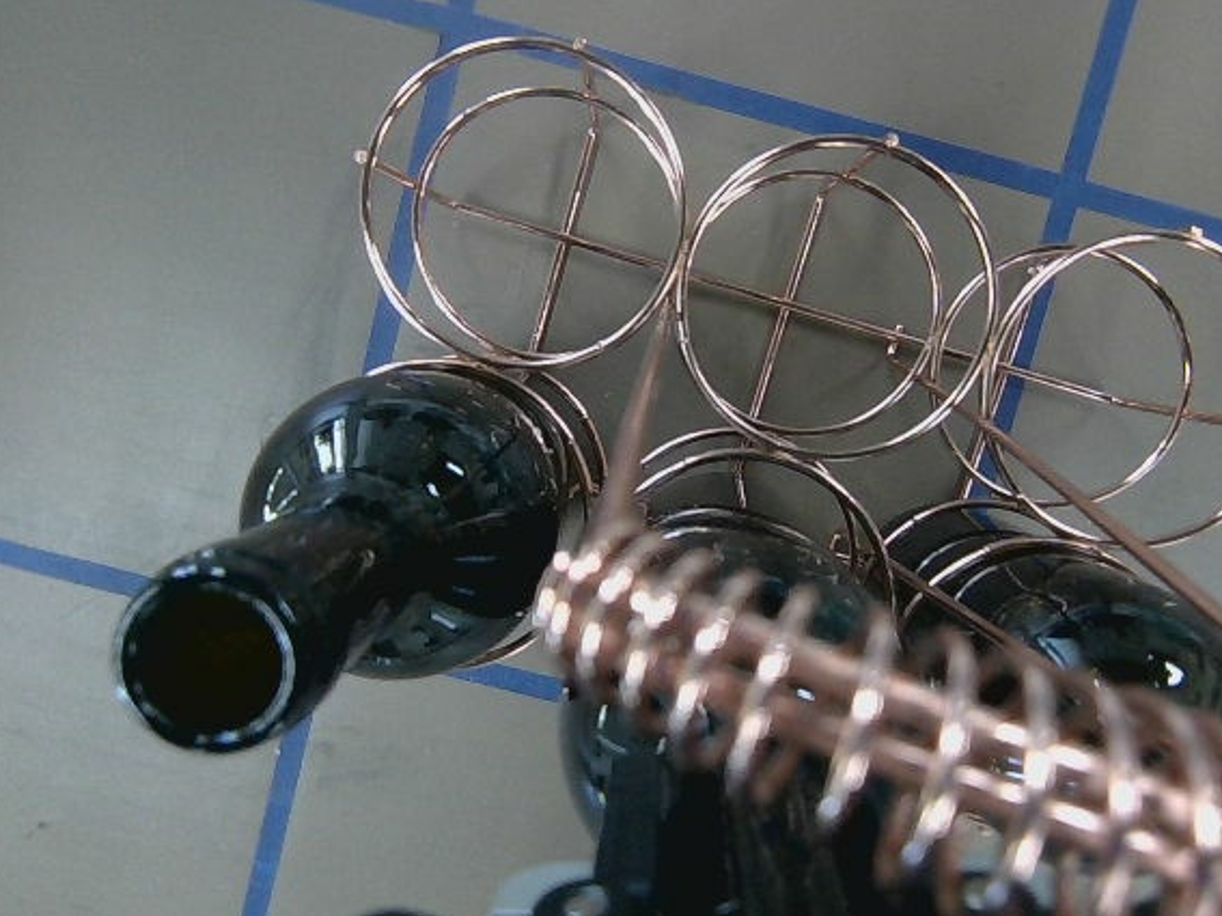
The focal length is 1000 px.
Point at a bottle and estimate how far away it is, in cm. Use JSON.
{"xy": [391, 548], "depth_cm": 17.5}
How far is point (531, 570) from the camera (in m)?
0.228
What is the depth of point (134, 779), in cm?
40.3
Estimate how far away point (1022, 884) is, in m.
0.114
